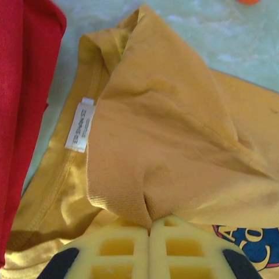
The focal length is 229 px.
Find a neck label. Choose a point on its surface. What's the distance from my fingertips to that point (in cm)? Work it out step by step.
Where the fingertips would meet: pixel (149, 210), depth ≈ 9.5 cm
Neck label: pixel (80, 125), depth ≈ 19.8 cm
Forward = object depth - fingertip depth = 19.8 - 9.5 = 10.3 cm
Right of the fingertips ≈ -5.9 cm
Down from the fingertips ≈ -4.2 cm
Straight-line distance = sqrt(forward^2 + right^2 + down^2) = sqrt(10.3^2 + (-5.9)^2 + (-4.2)^2) = 12.6 cm
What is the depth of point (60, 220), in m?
0.19
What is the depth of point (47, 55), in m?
0.15
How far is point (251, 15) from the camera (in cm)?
26.9
